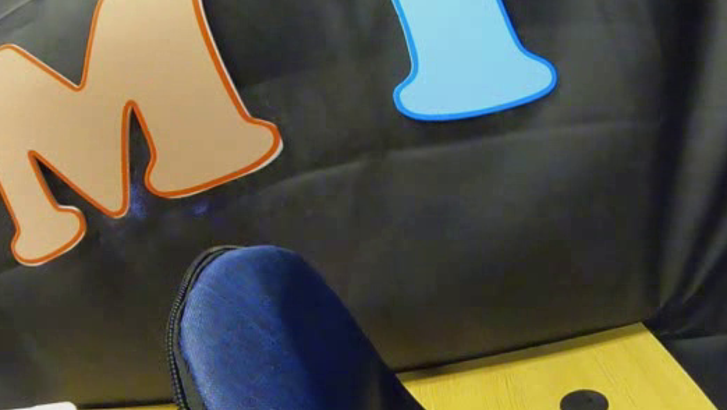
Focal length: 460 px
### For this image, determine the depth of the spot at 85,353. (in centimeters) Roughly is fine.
51 cm

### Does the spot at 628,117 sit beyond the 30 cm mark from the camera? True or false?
true

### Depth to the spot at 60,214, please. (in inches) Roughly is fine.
17 in

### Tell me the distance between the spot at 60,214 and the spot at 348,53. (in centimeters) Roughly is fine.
37 cm

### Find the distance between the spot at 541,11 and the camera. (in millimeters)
387 mm

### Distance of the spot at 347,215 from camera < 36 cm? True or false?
false

